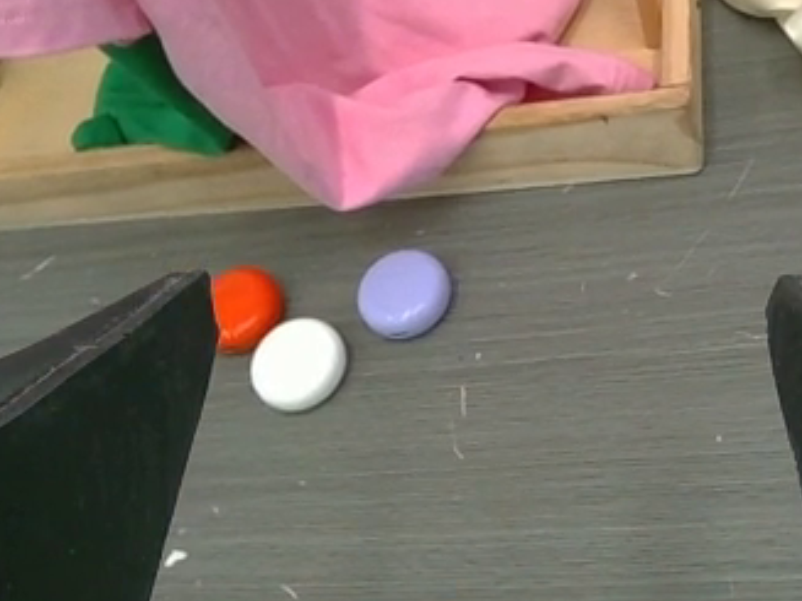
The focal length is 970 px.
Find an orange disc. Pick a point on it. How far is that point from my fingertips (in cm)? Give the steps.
Where the fingertips would meet: pixel (487, 293), depth ~ 14.9 cm
Orange disc: pixel (246, 295), depth ~ 51.6 cm
Ahead = object depth - fingertip depth = 51.6 - 14.9 = 36.7 cm
Right of the fingertips ~ -13.5 cm
Down from the fingertips ~ 4.5 cm
Total distance = sqrt(ahead**2 + right**2 + down**2) = sqrt(36.7**2 + (-13.5)**2 + 4.5**2) = 39.4 cm
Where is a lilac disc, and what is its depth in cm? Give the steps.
Position in the image: (403, 295)
Edge pixels: (359, 294), (450, 294)
Size in the image = 450 - 359 = 91 px
Actual size ~ 4.8 cm
Depth = focal length * actual size / size in the image = 970 * 4.8 / 91 = 51.2 cm
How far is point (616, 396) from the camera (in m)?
0.445
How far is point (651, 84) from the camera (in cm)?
52.3
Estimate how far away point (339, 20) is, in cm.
52.3
